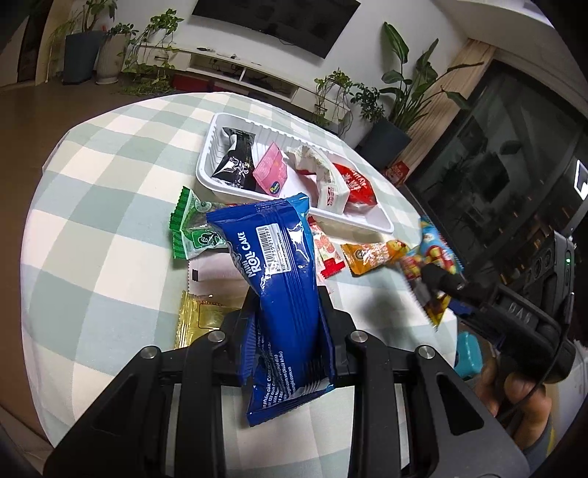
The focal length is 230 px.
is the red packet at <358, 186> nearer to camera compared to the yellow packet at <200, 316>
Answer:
no
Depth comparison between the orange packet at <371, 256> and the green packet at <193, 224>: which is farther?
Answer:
the orange packet
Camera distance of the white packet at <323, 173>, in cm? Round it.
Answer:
30 cm
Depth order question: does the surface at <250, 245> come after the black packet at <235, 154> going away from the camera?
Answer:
no
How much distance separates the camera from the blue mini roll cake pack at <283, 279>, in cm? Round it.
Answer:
10 cm
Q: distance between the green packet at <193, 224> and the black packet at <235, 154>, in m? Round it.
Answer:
0.12 m
